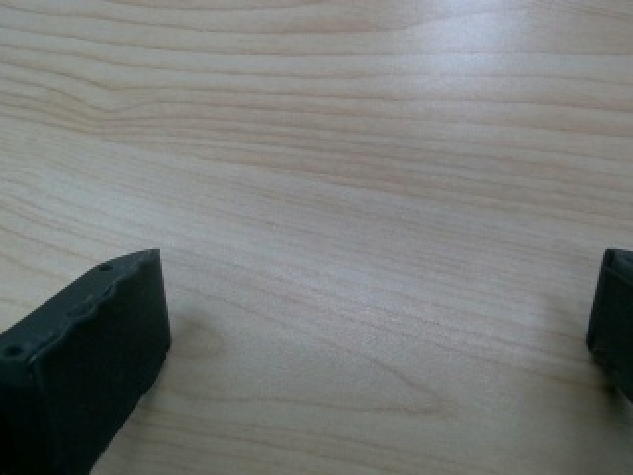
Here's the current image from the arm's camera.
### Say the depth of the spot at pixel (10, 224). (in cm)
11.6 centimeters

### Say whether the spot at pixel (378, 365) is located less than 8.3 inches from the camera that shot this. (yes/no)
Yes

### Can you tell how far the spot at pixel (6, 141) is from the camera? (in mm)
129 millimeters

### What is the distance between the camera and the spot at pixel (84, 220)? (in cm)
11.5 centimeters

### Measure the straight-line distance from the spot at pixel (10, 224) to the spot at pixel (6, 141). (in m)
0.029 meters

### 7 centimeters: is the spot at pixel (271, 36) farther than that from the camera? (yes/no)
Yes

